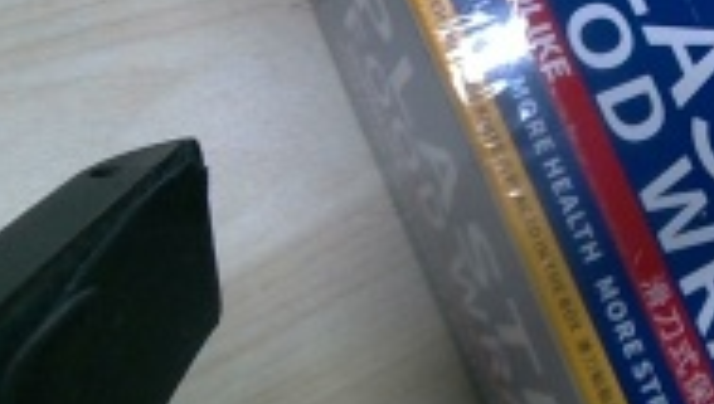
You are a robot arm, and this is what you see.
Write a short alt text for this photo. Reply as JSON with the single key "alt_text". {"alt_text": "A black gripper finger beside a blue, red and yellow box of plastic food wrap on a pale wood-grain surface."}
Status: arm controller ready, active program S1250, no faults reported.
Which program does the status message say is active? S1250
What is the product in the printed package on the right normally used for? It is normally used to cover or wrap food to keep it fresh.
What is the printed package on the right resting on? It is resting on a pale surface with a wood-grain look.
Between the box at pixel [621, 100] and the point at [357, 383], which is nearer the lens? The box at pixel [621, 100].
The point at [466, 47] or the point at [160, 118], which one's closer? The point at [466, 47].
